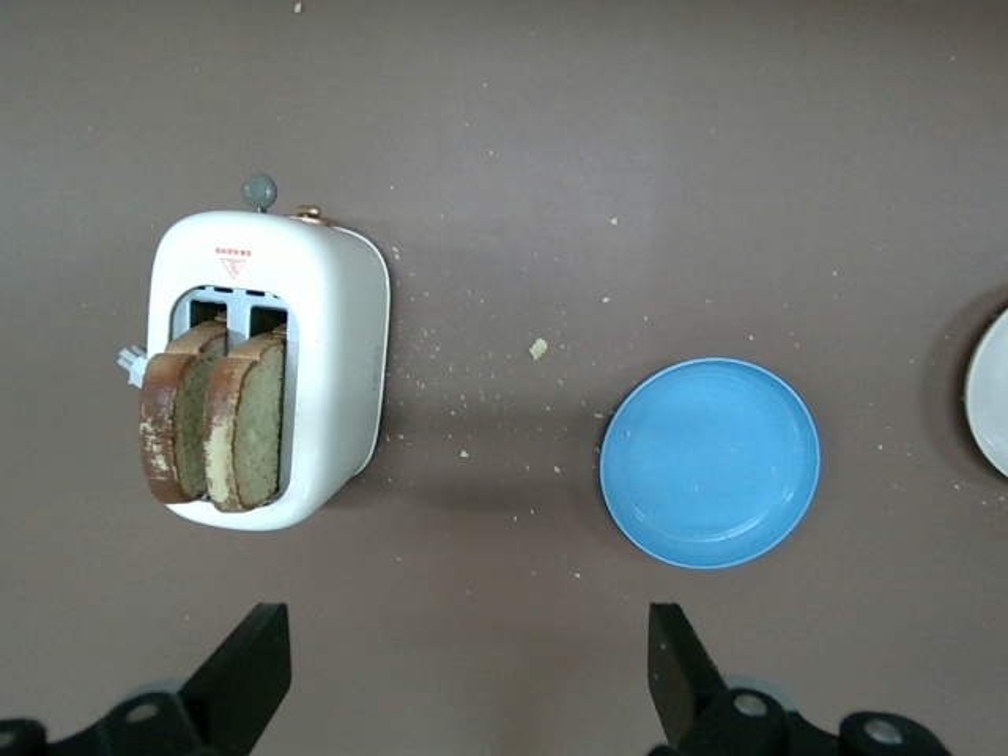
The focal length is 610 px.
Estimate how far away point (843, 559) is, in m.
0.583
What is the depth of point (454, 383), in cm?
57.0
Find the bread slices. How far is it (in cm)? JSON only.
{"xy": [221, 419], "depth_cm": 34.5}
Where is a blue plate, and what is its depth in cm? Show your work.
Location: (711, 462)
Edges: (599, 463), (819, 463)
Size in pixels = 819 − 599 = 220 px
Physical size ≈ 19.9 cm
Depth = focal length × physical size ÷ size in pixels = 610 × 19.9 ÷ 220 = 55.2 cm
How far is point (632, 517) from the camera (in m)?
0.572
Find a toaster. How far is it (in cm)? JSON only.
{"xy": [339, 378], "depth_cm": 43.0}
